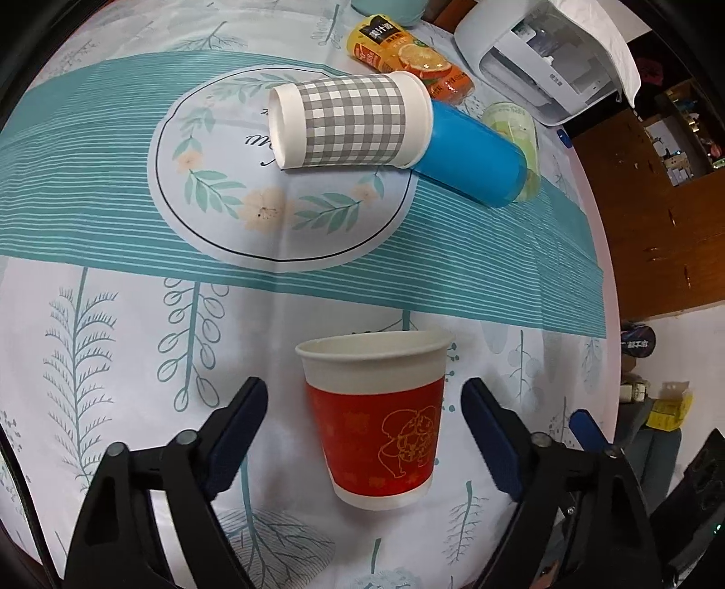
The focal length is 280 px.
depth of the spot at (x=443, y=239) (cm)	20.2
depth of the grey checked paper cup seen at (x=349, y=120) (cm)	12.3
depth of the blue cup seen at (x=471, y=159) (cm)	16.5
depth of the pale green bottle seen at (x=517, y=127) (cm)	19.9
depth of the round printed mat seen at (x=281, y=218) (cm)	15.6
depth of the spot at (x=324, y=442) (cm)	11.2
